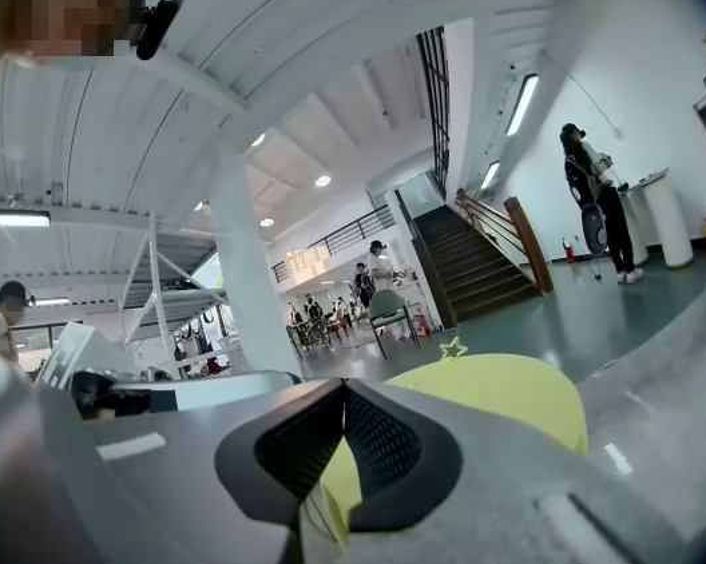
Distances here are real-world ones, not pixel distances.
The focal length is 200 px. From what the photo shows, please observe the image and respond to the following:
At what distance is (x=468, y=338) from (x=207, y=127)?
10.499 feet

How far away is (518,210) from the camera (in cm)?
208.5

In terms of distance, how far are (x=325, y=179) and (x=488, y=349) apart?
6446mm

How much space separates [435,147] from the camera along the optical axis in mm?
4365

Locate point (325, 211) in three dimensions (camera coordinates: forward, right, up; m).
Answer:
(7.493, -1.043, 2.696)

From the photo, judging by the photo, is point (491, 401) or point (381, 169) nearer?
point (491, 401)

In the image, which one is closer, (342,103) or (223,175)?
(223,175)

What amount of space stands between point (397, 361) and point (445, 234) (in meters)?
3.567

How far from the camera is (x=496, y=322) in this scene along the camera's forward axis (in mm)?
1975

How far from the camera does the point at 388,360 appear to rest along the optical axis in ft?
7.475

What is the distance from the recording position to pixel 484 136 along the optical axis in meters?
2.480

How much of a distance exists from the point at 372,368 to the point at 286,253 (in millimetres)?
6786

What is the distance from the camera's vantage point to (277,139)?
4966 millimetres

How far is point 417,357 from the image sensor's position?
202.6 cm

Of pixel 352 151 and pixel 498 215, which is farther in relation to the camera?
pixel 352 151

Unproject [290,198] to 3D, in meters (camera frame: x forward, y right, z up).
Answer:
(7.779, -2.544, 3.445)

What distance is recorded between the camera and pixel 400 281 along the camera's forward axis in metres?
3.115
